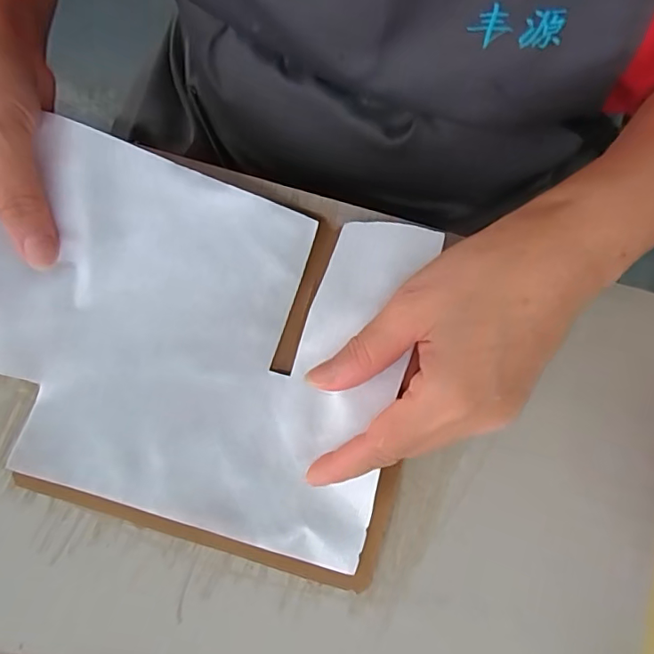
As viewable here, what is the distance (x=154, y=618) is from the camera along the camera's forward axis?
9.57 inches

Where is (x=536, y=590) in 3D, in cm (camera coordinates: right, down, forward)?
(10.6, 13.3, 25.1)

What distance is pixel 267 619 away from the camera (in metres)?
0.242

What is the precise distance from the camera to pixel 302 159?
345mm

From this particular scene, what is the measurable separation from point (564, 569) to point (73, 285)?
0.961ft

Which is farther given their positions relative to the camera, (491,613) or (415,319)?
(491,613)

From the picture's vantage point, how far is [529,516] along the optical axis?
0.857 feet

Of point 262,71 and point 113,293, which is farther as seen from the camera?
point 262,71

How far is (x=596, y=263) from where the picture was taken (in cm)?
20.6

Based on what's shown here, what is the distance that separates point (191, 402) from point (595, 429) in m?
0.222

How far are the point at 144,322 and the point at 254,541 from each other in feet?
0.424

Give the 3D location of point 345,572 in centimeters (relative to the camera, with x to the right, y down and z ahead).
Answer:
(0.9, 12.1, 24.6)

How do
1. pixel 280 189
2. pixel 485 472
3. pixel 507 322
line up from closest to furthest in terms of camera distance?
pixel 507 322 → pixel 485 472 → pixel 280 189

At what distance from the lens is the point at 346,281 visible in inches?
10.65

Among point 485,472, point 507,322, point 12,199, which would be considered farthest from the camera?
point 485,472

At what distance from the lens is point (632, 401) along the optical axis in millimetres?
279

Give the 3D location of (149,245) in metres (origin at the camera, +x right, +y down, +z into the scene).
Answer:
(-0.095, -0.044, 0.273)

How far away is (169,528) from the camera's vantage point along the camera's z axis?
0.840 ft

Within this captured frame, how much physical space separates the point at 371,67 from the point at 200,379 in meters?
0.180

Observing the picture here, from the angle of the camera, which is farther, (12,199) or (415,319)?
(12,199)

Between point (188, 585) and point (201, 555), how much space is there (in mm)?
15

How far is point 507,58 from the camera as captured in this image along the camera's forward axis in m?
0.228

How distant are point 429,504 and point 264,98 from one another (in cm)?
26.1
